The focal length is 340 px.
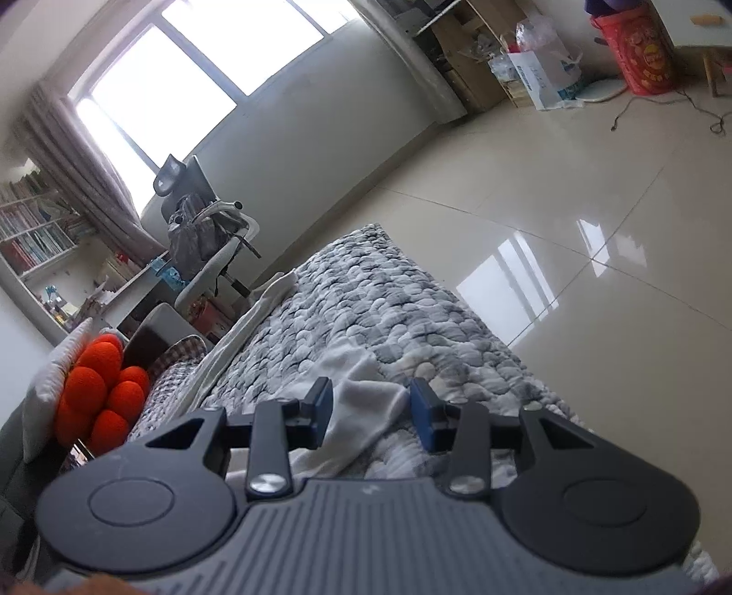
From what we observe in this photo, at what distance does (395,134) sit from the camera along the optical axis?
2.165 meters

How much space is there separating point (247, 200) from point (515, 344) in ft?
6.680

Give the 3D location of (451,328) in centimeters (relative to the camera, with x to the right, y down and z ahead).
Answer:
(5.4, 1.6, 21.7)

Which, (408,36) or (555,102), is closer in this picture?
(555,102)

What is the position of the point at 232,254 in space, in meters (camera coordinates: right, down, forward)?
(-0.655, -0.241, 1.544)

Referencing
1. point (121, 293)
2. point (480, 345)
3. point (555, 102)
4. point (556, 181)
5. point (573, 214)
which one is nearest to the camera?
point (480, 345)

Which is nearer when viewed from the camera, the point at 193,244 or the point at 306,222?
the point at 193,244

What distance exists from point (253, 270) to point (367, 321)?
2.253 meters

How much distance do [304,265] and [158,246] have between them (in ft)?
6.714

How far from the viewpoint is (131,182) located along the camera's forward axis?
6.242 ft

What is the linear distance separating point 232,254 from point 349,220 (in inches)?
31.33

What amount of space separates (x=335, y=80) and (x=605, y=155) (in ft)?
5.981

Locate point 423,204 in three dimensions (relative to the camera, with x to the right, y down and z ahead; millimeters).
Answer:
(249, -447, 1462)

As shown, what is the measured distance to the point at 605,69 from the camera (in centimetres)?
97.9

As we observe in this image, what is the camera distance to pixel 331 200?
2.273 metres

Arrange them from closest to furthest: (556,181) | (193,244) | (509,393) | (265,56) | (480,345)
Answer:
1. (509,393)
2. (480,345)
3. (556,181)
4. (193,244)
5. (265,56)

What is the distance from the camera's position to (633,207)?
23.98 inches

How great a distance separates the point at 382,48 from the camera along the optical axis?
1.878 metres

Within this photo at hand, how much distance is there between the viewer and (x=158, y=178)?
1.684 metres

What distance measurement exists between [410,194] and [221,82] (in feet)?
5.069

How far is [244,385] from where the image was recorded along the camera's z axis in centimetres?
29.2

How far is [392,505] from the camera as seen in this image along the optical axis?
5.3 centimetres

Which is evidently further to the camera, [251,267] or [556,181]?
[251,267]
